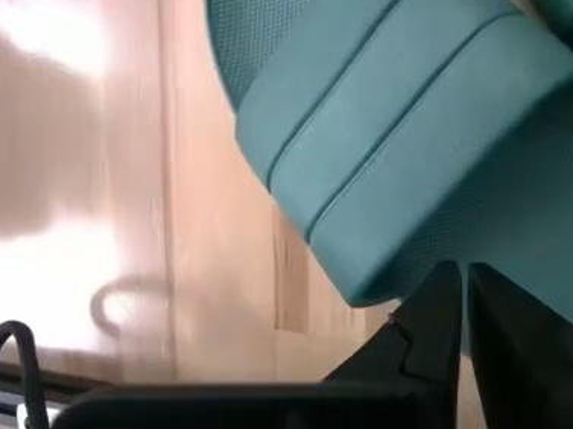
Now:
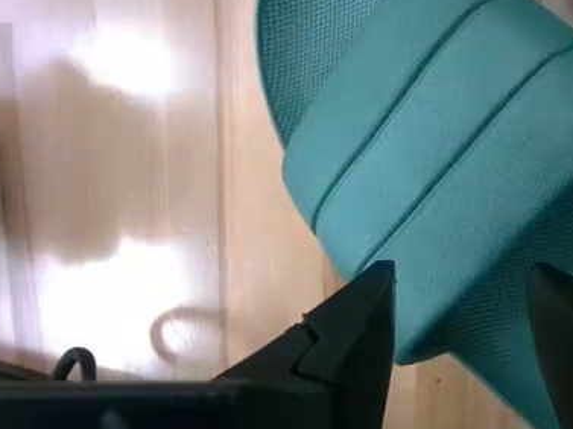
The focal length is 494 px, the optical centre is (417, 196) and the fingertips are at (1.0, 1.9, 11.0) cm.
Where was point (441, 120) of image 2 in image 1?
[390, 79]
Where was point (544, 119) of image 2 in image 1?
[482, 77]
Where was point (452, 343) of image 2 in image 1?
[399, 285]
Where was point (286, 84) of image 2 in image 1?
[237, 46]
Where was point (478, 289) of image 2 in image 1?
[420, 236]
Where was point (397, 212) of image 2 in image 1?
[349, 165]
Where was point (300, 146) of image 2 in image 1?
[253, 108]
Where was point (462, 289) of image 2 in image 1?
[406, 238]
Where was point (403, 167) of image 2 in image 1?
[355, 123]
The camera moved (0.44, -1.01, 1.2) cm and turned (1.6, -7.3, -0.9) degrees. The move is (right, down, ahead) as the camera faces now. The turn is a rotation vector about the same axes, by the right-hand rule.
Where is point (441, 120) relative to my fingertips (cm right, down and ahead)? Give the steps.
Same point in image 1: (390, 79)
Lens distortion: small
Corrected for the turn = (390, 79) rotated by (-1.6, 7.3, 0.9) degrees = (455, 93)
Shift in y = 93 - 120 = -27 px
Pixels from centre = 93 - 196 = -103 px
Depth = (focal length * move down - pixels from centre * move ahead) / shift = (494 * (-1.01) - (-103) * 1.2) / (-27) = (-498.94 - (-123.6)) / (-27) = -375.34 / (-27) = 13.9 cm
Right of the camera = (x - centre x) * depth / focal length = (441 - 417) * 13.9 / 494 = 0.7 cm
Down from the camera = (y - centre y) * depth / focal length = (120 - 196) * 13.9 / 494 = -2.1 cm
From the fingertips = (right, down, depth) - fingertips = (0.7, -2.1, 13.9) - (1.0, 1.9, 11.0) = (-0.3, -4.0, 2.9) cm
If I closed now, would that point be between the fingertips? no
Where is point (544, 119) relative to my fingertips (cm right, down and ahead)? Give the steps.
Same point in image 1: (482, 77)
Lens distortion: small
Corrected for the turn = (482, 77) rotated by (-1.6, 7.3, 0.9) degrees = (549, 90)
Shift in y = 90 - 119 = -29 px
Pixels from centre = 90 - 196 = -106 px
Depth = (focal length * move down - pixels from centre * move ahead) / shift = (494 * (-1.01) - (-106) * 1.2) / (-29) = (-498.94 - (-127.2)) / (-29) = -371.74 / (-29) = 12.8 cm
Right of the camera = (x - centre x) * depth / focal length = (544 - 417) * 12.8 / 494 = 3.3 cm
Down from the camera = (y - centre y) * depth / focal length = (119 - 196) * 12.8 / 494 = -2.0 cm
From the fingertips = (right, down, depth) - fingertips = (3.3, -2.0, 12.8) - (1.0, 1.9, 11.0) = (2.3, -3.9, 1.8) cm
If I closed now, would that point be between the fingertips? no
